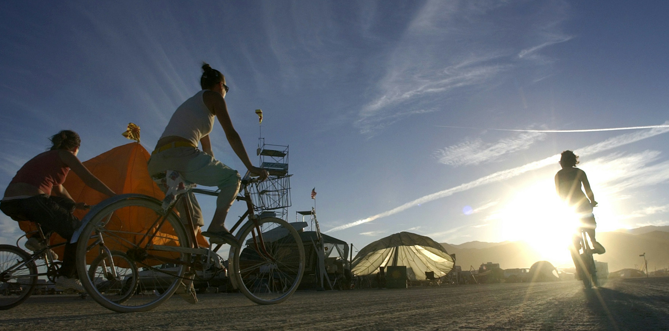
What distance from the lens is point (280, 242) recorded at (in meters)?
3.85

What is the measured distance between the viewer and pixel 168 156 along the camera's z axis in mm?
2741

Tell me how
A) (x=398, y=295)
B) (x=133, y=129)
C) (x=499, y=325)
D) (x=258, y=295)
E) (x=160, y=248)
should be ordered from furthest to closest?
(x=133, y=129), (x=398, y=295), (x=258, y=295), (x=160, y=248), (x=499, y=325)

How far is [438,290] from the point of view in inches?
249

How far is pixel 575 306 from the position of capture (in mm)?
2285

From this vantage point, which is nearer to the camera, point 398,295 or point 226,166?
point 226,166

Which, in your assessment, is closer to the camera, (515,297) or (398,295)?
(515,297)

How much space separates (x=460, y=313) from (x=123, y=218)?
7.82ft

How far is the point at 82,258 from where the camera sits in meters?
2.32

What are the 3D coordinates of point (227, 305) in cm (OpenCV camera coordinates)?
(-89, 117, 333)

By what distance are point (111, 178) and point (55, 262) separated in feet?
11.6

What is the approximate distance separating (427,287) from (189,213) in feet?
41.6

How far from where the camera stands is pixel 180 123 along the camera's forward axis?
113 inches

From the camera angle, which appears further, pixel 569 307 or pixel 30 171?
pixel 30 171

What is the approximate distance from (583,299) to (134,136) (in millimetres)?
6345

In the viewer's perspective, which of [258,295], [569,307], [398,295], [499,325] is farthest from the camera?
[398,295]

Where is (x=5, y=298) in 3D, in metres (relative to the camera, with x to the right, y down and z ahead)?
(-2.96, 1.19, 3.64)

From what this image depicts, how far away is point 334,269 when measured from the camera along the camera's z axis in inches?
592

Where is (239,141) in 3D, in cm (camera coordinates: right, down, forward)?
(-72, -18, 304)

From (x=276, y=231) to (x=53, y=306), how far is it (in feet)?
8.08

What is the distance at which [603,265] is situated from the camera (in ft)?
29.5

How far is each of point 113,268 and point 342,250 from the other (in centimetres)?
1523

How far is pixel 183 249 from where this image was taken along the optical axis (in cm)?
283
